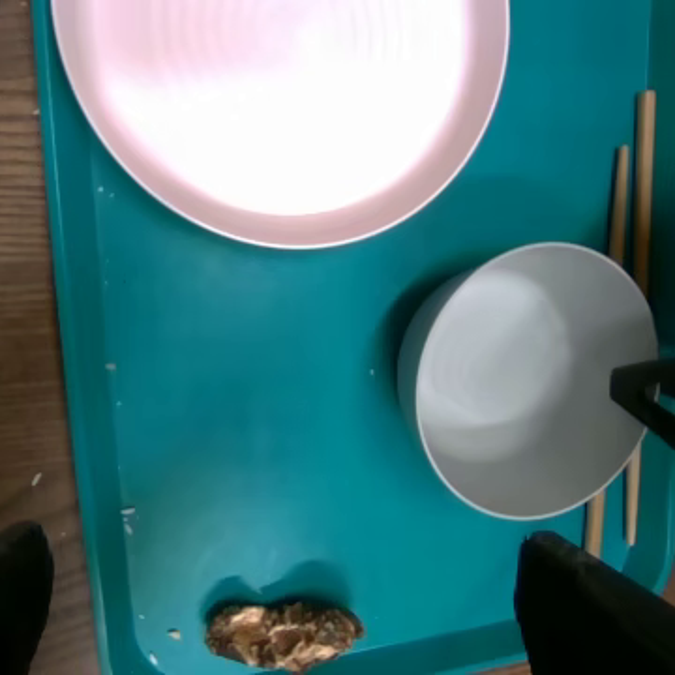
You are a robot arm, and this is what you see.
Need to align with the brown food scrap at (278, 638): what's my horizontal and vertical correction, in centimeters? A rough figure will do.
Answer:
0 to the left and 17 down
The distance from the gripper fingertips to the teal tray at (244, 439) is what, in centimeters? A rough figure will do. Number only.
Answer:
19
gripper pushed 20 centimetres where it points... still short of the brown food scrap at (278, 638)?
Answer:
no
